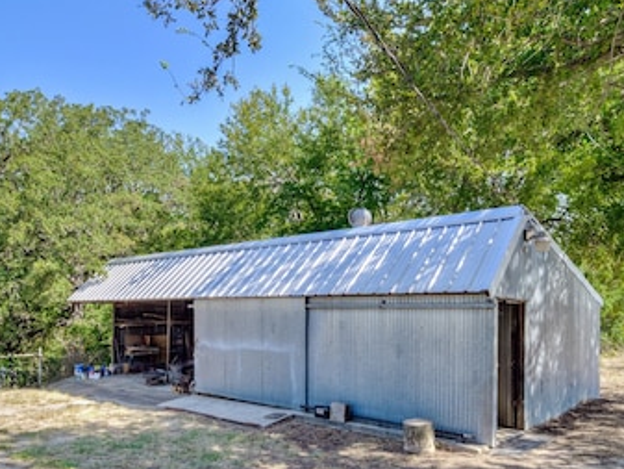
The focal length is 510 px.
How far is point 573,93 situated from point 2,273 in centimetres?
1309

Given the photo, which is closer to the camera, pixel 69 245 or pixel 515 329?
pixel 515 329

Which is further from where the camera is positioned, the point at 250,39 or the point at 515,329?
the point at 515,329

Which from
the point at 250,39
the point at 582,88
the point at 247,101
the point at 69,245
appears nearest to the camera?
the point at 250,39

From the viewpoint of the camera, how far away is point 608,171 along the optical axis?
1024cm

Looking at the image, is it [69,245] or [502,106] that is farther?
[69,245]

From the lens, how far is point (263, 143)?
21.0 meters

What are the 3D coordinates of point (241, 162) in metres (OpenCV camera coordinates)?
(-2.81, -2.72, 21.04)

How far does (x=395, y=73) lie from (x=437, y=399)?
4.65 metres

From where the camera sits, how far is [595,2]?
20.1 ft

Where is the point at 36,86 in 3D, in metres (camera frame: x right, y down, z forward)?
(-12.42, -6.46, 24.14)

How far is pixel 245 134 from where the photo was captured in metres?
21.3

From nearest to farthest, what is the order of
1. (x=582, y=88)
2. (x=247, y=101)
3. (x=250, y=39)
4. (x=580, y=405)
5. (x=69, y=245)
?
(x=250, y=39), (x=582, y=88), (x=580, y=405), (x=69, y=245), (x=247, y=101)

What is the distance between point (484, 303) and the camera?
23.3ft

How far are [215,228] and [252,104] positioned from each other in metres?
5.37

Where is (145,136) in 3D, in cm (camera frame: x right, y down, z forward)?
(-862, -486, 2743)

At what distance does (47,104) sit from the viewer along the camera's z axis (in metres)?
24.5

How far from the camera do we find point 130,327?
15.3 meters

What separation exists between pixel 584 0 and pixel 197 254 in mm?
9864

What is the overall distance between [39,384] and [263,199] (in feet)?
34.2

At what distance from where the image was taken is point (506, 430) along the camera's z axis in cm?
810

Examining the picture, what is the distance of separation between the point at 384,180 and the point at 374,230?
304 inches

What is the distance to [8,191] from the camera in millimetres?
15220
